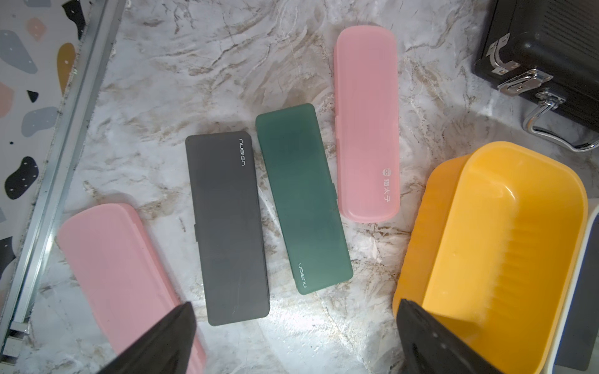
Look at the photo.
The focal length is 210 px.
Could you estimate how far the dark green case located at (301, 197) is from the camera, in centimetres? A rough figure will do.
Around 24 centimetres.

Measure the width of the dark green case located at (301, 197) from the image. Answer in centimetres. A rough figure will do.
Maybe 7 centimetres.

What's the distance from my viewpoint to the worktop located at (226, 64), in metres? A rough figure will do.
Estimated at 0.25 metres.

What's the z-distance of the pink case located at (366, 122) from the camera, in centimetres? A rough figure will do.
Close to 25 centimetres.

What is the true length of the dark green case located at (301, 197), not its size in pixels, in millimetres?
That's around 195 millimetres.

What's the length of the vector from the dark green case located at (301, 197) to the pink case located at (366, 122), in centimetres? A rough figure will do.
12 centimetres or so.

